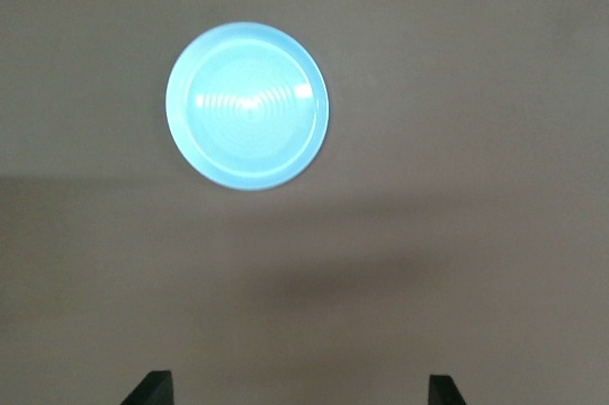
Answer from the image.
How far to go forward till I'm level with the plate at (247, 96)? about 0.368 meters
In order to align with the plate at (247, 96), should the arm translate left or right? left
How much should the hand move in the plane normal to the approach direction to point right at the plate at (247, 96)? 0.087 meters to the left and 0.171 meters up
